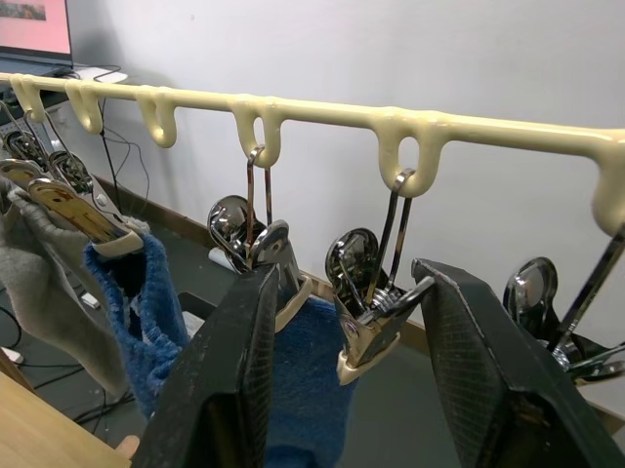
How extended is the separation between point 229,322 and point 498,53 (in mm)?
737

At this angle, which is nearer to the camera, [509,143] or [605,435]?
[605,435]

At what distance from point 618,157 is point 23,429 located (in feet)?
1.257

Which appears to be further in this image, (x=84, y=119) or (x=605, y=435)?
(x=84, y=119)

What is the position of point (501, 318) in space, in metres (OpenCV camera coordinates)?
(0.035, 0.016, 0.070)

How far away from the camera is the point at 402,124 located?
0.308 feet

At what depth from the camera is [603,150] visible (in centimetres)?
7.5

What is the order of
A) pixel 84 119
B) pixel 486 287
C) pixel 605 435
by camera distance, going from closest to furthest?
1. pixel 605 435
2. pixel 486 287
3. pixel 84 119

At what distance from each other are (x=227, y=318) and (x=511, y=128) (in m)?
0.071

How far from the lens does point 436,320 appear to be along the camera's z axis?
89 millimetres

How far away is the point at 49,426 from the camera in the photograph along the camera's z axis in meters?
0.285

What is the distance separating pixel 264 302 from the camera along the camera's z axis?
0.080 metres

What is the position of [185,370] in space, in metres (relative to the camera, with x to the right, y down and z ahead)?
(-0.021, 0.023, 0.063)

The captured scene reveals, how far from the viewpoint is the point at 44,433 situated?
282 millimetres

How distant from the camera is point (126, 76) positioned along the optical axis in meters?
0.945

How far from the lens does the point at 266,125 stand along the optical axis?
0.115 meters

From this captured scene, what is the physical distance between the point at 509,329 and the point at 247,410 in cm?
4.8

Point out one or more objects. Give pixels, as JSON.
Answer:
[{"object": "blue sock", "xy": [304, 391]}, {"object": "grey sock", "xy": [39, 274]}, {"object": "empty metal clip", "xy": [371, 327]}]
